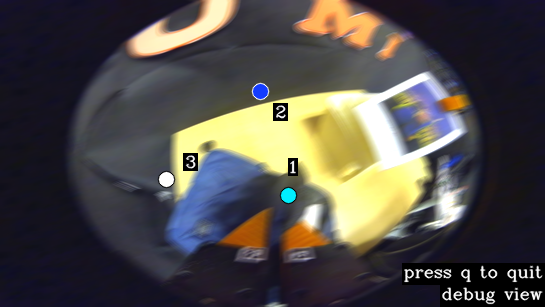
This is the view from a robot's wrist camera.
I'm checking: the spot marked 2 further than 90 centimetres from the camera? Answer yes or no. no
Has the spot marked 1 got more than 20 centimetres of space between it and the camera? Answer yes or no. no
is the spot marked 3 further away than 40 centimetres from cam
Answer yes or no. yes
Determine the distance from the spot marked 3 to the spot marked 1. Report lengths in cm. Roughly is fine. 74
